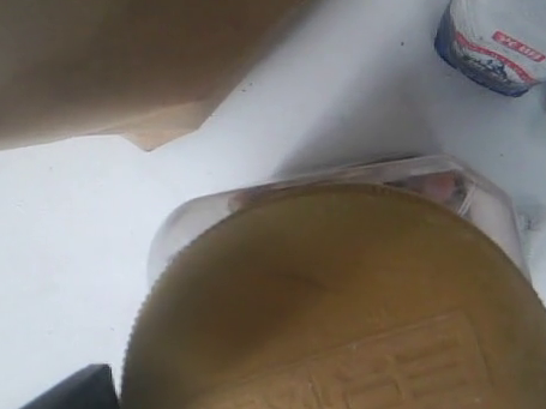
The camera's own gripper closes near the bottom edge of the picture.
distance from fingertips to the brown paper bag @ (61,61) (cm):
9.9
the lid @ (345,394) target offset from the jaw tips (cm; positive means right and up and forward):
[-0.1, +0.8, -0.7]
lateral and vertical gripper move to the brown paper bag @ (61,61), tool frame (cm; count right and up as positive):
[-6.5, +6.4]
